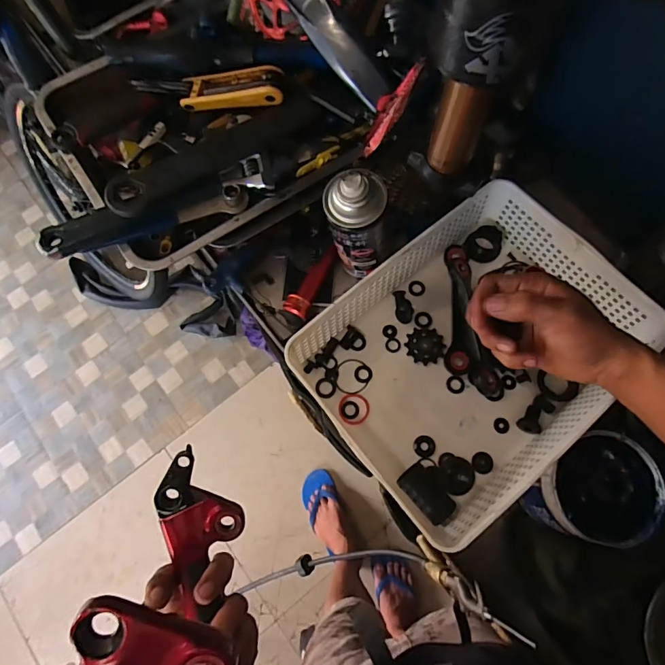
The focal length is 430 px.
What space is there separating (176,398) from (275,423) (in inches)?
13.24

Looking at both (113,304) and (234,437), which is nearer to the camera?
(234,437)

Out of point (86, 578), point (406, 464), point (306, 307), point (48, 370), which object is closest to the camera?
point (406, 464)

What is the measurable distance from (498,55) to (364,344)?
349mm

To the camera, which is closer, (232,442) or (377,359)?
(377,359)

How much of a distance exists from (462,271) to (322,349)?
193 mm

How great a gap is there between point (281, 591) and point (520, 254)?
117.5cm

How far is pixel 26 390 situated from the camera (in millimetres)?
1461

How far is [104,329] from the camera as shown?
150.2 centimetres

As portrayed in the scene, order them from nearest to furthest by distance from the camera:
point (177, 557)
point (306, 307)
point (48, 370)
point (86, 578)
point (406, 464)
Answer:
point (177, 557)
point (406, 464)
point (306, 307)
point (86, 578)
point (48, 370)

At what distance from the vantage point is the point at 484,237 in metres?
0.552

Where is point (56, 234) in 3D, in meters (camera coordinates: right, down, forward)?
(-0.298, -0.106, 0.466)

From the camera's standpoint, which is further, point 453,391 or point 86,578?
point 86,578

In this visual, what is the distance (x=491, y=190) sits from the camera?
1.663 feet

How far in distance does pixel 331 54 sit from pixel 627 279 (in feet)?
1.375

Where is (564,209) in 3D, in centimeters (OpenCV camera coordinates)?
(30.6, -16.3, 57.3)

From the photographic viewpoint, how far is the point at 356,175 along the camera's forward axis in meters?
0.393

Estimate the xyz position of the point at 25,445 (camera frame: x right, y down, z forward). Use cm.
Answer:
(-101.7, 37.3, 143.4)

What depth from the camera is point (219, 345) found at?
1.459 meters

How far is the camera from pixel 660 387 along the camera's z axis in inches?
13.05

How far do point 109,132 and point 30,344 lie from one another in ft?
4.033

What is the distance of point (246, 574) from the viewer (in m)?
1.253

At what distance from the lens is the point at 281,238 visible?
0.585m
